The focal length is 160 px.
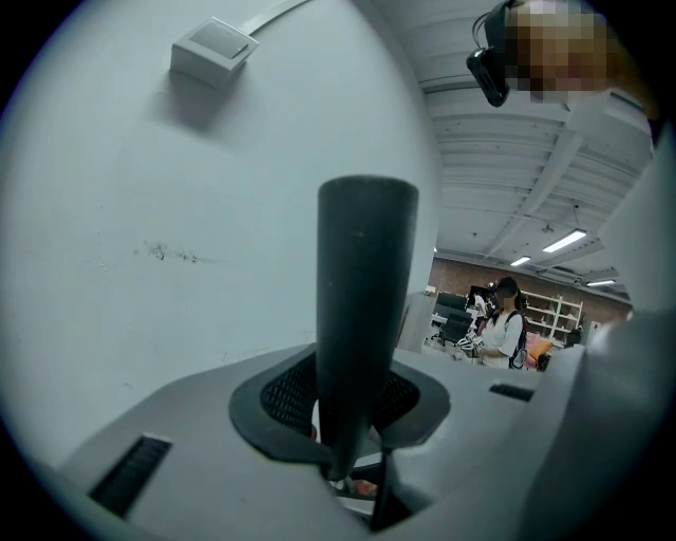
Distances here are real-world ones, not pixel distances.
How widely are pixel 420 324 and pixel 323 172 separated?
2.947 feet

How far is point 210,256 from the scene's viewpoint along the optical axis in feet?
0.578

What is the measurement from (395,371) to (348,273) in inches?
2.23

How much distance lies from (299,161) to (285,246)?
15.4cm

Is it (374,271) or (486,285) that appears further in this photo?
(486,285)

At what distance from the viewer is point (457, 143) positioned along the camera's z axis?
1189 millimetres

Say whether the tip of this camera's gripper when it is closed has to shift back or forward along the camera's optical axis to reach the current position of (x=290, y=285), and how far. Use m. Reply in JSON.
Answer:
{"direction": "forward", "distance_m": 0.181}

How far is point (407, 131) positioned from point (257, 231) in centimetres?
84.5

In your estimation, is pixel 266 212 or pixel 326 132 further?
pixel 326 132

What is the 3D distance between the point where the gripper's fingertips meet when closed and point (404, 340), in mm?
941

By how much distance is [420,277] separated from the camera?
1244 millimetres

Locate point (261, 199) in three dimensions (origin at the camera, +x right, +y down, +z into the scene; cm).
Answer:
(-11.5, -10.5, 21.4)

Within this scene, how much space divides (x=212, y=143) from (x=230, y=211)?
0.096 metres

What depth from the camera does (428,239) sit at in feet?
4.136

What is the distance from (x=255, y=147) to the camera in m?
0.183

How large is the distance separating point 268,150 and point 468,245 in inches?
216.67

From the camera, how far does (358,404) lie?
0.215ft

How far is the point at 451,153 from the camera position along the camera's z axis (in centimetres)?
136.5

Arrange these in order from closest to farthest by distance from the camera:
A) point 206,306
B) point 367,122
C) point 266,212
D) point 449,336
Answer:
1. point 206,306
2. point 266,212
3. point 367,122
4. point 449,336

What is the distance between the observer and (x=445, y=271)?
17.863 ft

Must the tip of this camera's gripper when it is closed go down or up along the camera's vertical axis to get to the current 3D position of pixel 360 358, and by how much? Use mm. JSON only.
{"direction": "up", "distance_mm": 17}

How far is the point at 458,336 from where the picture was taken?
2.551 m

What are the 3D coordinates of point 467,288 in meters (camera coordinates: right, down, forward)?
(4.696, 0.708, 4.854)

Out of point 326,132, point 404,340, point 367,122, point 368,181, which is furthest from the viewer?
point 404,340

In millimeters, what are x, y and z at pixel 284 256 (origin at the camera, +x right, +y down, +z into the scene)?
(-92, -23, 267)

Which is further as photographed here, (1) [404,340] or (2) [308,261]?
(1) [404,340]

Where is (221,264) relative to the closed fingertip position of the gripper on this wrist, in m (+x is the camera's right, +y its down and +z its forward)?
(-0.167, -0.060, 0.079)
